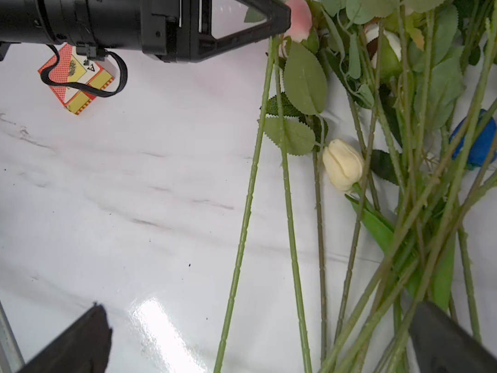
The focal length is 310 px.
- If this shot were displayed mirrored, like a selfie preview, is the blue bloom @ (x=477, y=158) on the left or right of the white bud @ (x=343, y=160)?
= left
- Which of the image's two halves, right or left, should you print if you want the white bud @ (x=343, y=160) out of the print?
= left
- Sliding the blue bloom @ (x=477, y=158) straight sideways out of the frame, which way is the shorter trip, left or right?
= right
